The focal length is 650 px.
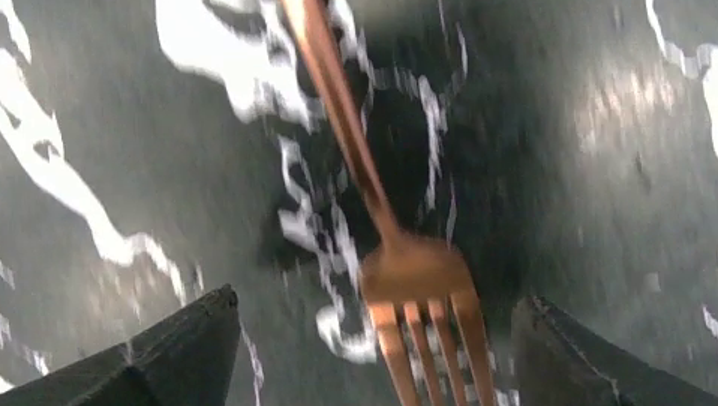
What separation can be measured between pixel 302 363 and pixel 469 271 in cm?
5.2

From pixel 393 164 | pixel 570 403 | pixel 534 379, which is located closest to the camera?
pixel 570 403

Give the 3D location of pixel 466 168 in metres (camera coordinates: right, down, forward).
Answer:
(0.024, -0.008, 0.143)

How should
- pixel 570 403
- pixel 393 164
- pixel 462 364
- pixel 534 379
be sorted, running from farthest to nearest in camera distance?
pixel 462 364, pixel 393 164, pixel 534 379, pixel 570 403

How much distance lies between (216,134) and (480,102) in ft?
0.19

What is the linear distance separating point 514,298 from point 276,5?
86 mm

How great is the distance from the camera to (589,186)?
0.14 meters

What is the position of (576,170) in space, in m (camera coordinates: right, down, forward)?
(0.048, -0.007, 0.140)

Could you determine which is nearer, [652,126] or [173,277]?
[652,126]

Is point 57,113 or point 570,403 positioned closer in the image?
point 570,403

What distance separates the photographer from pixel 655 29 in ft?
0.41

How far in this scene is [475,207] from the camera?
0.15m

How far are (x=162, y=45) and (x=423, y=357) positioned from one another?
0.09 metres

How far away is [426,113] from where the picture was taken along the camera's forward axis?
0.14m

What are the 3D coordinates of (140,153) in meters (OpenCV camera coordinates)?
(-0.049, -0.011, 0.151)

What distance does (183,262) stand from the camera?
16.3 cm

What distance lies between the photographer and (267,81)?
14.0 cm

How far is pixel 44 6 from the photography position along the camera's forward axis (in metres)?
0.14

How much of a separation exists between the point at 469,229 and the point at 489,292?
0.02 meters

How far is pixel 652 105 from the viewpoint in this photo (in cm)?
13.2

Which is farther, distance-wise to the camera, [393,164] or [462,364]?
[462,364]

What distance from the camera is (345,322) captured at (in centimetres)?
16.5
